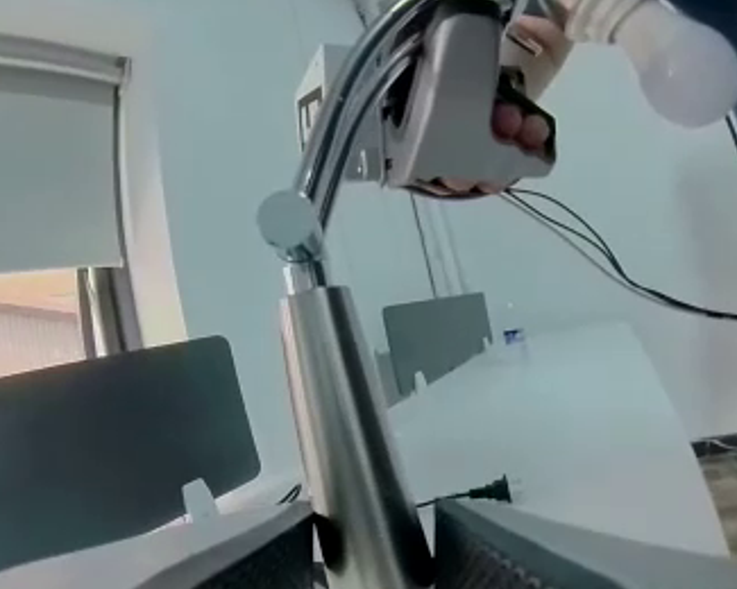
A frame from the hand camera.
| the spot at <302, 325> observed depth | 4.2 in. |
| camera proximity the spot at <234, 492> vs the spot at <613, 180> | The spot at <234, 492>. |
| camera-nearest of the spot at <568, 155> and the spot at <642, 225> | The spot at <642, 225>. |
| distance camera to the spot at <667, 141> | 44.4 in. |
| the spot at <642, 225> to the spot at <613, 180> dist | 9.2 in. |
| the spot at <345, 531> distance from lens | 3.6 in. |
